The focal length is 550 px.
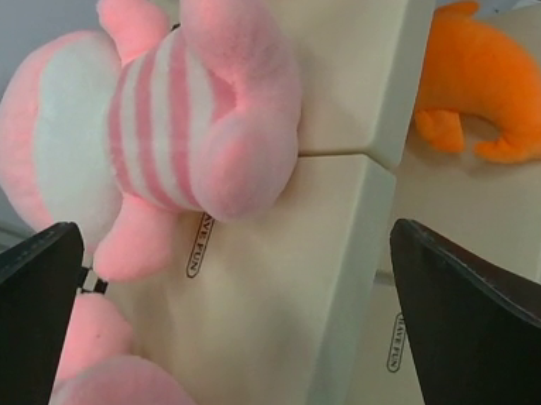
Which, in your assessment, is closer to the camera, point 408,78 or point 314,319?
point 314,319

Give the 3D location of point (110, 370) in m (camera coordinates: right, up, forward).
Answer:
(-0.050, -0.052, 0.172)

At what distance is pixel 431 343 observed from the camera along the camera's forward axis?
0.403 feet

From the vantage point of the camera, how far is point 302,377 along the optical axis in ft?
0.662

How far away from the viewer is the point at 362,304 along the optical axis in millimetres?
219

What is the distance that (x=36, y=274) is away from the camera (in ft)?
0.378

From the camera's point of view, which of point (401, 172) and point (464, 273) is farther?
point (401, 172)

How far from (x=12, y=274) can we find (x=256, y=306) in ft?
0.452

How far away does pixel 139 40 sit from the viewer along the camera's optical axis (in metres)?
0.248

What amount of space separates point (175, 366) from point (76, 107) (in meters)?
0.126

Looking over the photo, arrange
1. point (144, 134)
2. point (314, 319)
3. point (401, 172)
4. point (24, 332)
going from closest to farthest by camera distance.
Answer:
point (24, 332), point (314, 319), point (144, 134), point (401, 172)

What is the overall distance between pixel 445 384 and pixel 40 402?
8.6cm

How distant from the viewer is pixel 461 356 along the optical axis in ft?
0.353

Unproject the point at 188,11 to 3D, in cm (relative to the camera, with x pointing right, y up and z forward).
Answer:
(-3.0, 7.1, 19.8)

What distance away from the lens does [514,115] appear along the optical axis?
0.384 meters

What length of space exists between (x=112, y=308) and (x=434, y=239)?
0.494ft

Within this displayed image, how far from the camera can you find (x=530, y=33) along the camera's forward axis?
1.405ft

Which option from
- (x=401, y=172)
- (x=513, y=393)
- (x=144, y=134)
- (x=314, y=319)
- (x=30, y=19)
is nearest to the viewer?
(x=513, y=393)

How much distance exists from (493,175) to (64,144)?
0.299 meters

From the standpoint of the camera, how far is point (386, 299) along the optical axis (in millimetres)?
429

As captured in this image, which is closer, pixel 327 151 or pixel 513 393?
pixel 513 393

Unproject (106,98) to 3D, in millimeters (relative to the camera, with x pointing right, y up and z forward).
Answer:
(-76, 48, 248)

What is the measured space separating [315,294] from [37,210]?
0.461 feet
